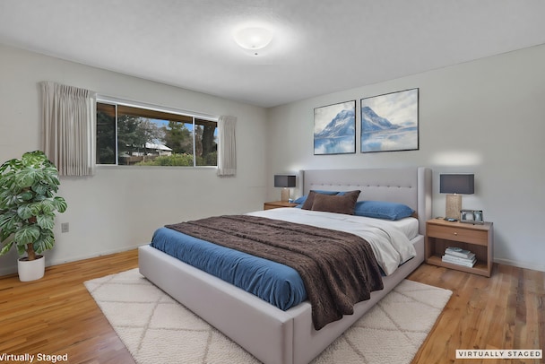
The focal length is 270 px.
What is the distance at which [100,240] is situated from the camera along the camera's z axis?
3.82m

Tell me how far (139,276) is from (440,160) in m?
4.15

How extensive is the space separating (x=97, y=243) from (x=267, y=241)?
2.85 m

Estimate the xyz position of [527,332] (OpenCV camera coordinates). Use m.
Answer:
(1.88, 1.11, 1.97)

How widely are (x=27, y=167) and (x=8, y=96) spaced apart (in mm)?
953

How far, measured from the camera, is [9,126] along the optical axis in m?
3.15

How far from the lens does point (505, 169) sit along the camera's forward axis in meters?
3.27

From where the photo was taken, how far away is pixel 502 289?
269 centimetres

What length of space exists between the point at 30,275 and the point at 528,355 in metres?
4.49

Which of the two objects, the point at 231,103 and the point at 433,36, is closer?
the point at 433,36

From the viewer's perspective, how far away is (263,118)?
238 inches

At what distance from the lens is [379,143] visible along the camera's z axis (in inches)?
170

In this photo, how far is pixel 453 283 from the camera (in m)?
2.85

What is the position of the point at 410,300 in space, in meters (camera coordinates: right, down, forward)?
(1.27, 1.10, 2.47)

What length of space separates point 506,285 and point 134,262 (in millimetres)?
4331

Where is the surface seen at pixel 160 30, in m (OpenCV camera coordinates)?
(-1.14, -1.53, 2.75)

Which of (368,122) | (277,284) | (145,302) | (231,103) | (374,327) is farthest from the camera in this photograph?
(231,103)

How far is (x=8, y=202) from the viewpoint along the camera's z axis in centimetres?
280

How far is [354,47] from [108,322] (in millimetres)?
3640

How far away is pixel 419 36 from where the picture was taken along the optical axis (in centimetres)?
286

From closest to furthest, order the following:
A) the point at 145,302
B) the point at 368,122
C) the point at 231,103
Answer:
the point at 145,302, the point at 368,122, the point at 231,103

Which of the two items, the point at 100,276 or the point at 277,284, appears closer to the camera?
the point at 277,284
